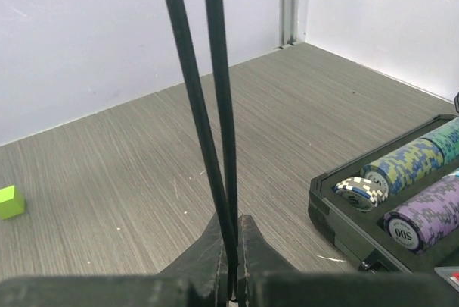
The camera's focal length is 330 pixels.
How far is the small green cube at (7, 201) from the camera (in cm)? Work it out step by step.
True size ≈ 3.6 cm
Opposite edges: (3, 187), (12, 217)
Apparent size = sqrt((12 - 3)^2 + (217 - 187)^2) = 31 px
Distance = focal length * true size / apparent size = 330 * 3.6 / 31 = 38.3 cm
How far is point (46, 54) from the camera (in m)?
0.532
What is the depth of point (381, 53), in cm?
57.7
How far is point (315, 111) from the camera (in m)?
0.490
